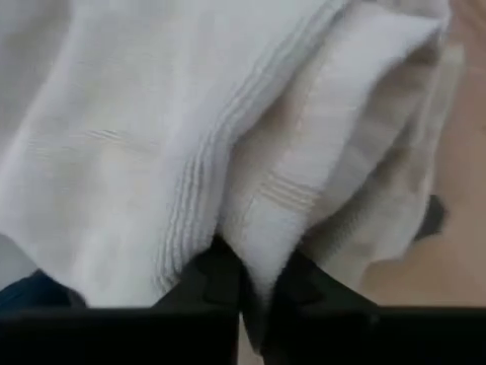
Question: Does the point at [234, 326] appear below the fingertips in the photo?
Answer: Yes.

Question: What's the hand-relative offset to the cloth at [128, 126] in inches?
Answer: 1.6 inches left, 1.3 inches up and 0.7 inches forward.

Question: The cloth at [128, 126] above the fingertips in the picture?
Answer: Yes.

